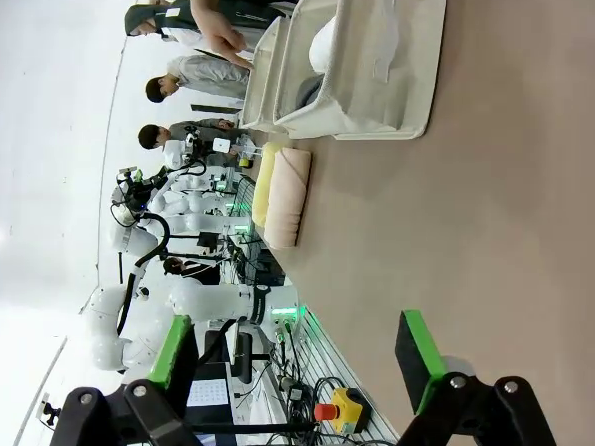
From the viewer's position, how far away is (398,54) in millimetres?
375

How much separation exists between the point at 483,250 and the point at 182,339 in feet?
0.863

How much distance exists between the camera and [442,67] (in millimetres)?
359

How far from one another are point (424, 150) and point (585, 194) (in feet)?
0.689

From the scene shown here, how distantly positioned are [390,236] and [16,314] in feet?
16.990

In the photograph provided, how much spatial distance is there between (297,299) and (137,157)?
4.222m

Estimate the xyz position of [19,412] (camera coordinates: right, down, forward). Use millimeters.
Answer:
(-2557, 1712, 2256)

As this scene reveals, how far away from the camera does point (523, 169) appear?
249 mm

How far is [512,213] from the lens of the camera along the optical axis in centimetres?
25.8

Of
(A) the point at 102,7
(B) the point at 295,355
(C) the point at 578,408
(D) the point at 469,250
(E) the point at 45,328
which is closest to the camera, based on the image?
(C) the point at 578,408

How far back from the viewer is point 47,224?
4.122 meters

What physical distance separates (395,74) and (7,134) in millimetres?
5393

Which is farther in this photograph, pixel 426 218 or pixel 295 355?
pixel 295 355

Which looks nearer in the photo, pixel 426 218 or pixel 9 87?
pixel 426 218

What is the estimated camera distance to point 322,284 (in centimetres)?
61.9

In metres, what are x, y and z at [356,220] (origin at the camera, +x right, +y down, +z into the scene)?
(0.086, -0.004, 0.525)

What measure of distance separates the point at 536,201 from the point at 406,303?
0.630 ft

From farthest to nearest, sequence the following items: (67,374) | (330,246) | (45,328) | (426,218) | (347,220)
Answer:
(45,328) → (67,374) → (330,246) → (347,220) → (426,218)

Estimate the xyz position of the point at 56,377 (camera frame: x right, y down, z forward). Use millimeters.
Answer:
(-2454, 1549, 2852)

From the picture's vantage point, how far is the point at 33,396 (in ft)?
8.245

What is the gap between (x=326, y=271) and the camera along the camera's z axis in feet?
1.995

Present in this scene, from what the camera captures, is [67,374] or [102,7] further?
[102,7]

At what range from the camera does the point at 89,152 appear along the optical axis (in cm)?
430.0
